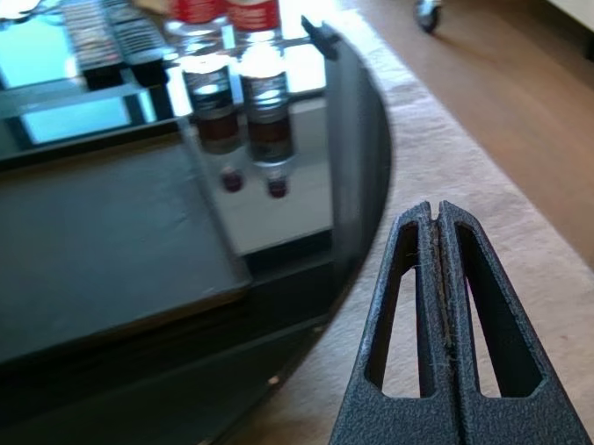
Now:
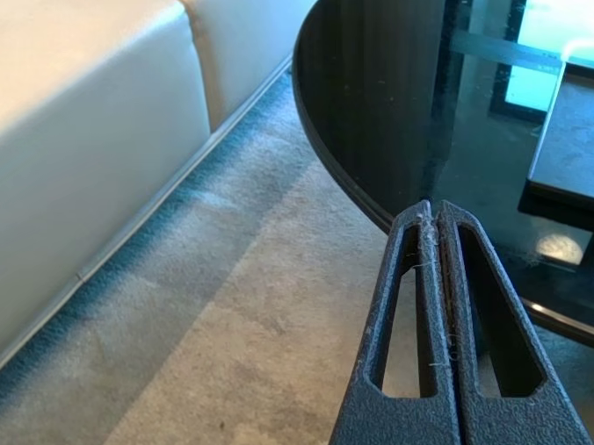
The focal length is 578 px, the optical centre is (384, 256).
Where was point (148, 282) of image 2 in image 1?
out of view
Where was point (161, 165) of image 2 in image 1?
out of view
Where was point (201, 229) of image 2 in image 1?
out of view
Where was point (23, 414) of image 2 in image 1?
out of view
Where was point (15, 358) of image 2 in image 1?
out of view
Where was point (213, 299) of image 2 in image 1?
out of view
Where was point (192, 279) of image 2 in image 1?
out of view
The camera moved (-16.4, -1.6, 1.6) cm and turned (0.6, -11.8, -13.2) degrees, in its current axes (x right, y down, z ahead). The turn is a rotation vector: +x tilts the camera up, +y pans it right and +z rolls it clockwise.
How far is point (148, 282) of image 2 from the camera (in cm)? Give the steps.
Same point in image 1: out of view, so can't triangulate
Depth ≈ 103.1 cm
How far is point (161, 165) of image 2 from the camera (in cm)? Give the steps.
Same point in image 1: out of view, so can't triangulate
Depth ≈ 97.1 cm
